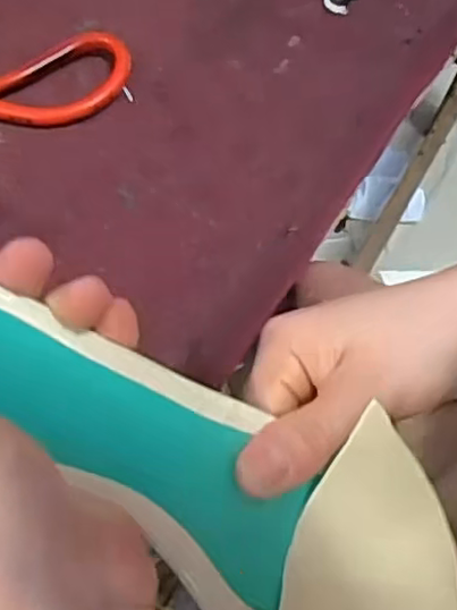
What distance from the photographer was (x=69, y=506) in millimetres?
202

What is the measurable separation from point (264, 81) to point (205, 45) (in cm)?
4.6

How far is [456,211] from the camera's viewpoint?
126.0 centimetres

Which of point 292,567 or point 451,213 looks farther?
point 451,213

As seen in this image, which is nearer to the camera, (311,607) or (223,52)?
(311,607)

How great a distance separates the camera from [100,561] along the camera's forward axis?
197mm

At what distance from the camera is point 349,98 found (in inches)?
17.65

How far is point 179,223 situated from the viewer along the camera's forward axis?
15.59 inches

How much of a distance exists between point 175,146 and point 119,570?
0.913ft

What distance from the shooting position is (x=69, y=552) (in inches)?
7.49

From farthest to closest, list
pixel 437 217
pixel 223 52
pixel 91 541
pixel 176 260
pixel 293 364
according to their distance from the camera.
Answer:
pixel 437 217 > pixel 223 52 > pixel 176 260 > pixel 293 364 > pixel 91 541

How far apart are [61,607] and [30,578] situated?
0.01 meters

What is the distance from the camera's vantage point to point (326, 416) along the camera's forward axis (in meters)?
0.26

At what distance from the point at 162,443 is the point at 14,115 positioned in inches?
9.82

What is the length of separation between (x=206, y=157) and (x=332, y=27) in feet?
0.43

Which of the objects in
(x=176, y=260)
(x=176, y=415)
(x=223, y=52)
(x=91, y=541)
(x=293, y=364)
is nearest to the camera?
(x=91, y=541)

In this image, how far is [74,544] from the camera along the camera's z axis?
19.3 cm

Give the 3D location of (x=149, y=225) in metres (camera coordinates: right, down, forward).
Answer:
(-0.043, -0.043, 0.395)

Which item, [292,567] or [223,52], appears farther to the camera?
[223,52]

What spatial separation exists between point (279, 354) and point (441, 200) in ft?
3.45

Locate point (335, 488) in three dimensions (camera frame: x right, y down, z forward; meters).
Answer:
(0.038, 0.066, 0.265)

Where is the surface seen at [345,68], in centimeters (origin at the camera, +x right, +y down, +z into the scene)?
(7.2, -14.7, 46.0)

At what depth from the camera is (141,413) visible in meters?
0.24
